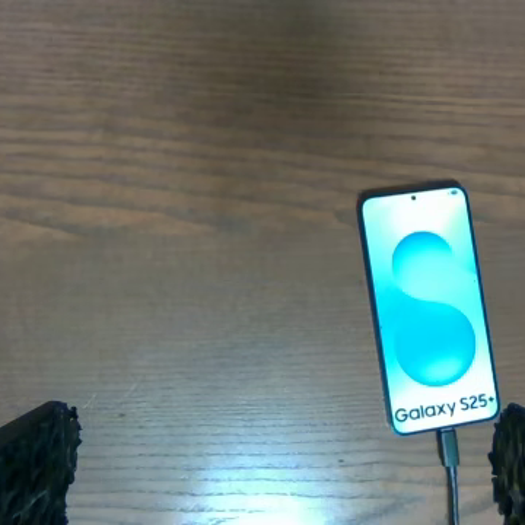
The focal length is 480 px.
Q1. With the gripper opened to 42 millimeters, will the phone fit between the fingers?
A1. No.

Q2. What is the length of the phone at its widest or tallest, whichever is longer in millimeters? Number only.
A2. 159

